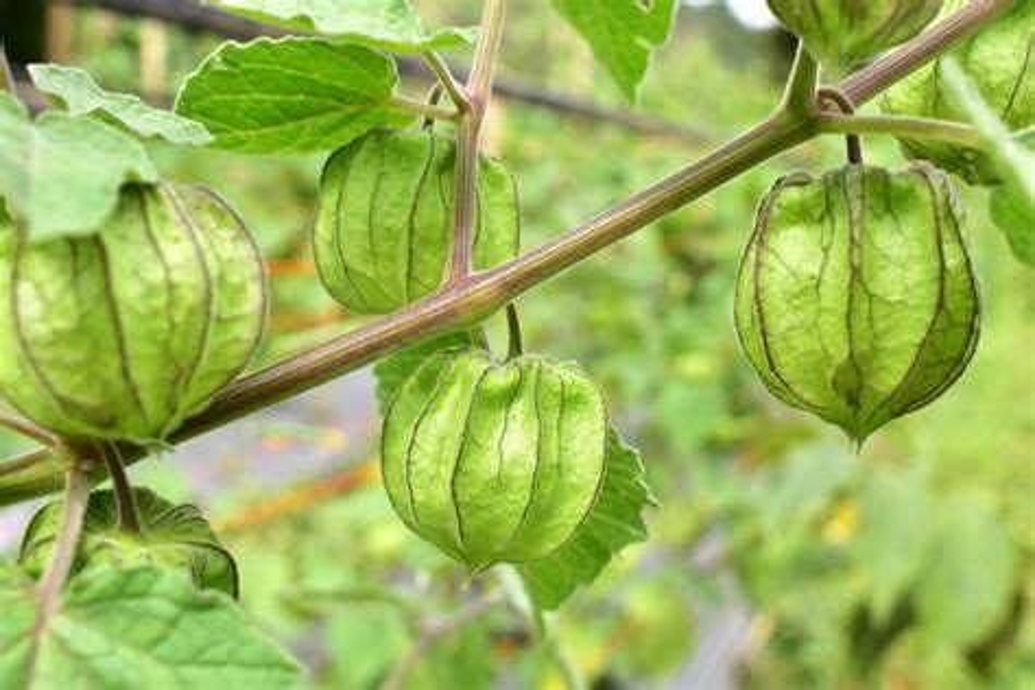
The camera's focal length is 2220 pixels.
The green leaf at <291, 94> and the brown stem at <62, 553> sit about 0.080 m from each other.
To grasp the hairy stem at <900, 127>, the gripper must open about 0.002 m.
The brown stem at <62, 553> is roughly 0.002 m across.
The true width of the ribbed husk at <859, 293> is 0.030 m.
